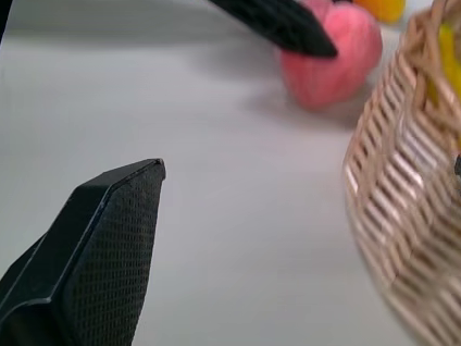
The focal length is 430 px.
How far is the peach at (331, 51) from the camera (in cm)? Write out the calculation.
Real size ≈ 7.0 cm
Endpoints: (307, 109), (352, 5)
Size in the image = √((352 − 307)² + (109 − 5)²) = 113 px
Depth = focal length × real size ÷ size in the image = 430 × 7.0 ÷ 113 = 26.6 cm
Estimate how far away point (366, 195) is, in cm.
21.0
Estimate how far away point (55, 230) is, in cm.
6.7
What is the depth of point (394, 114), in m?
0.193
